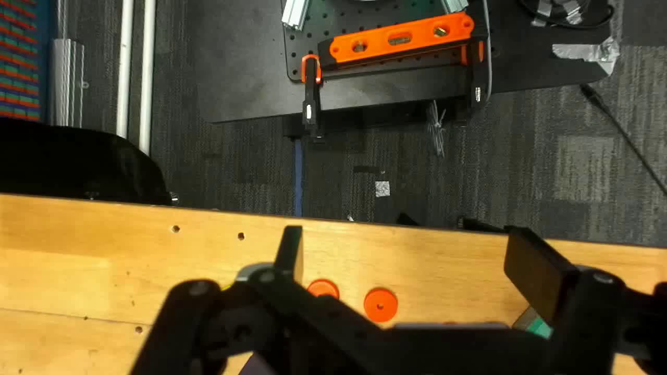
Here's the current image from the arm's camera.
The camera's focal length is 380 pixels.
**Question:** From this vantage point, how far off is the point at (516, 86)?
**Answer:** 49.9 cm.

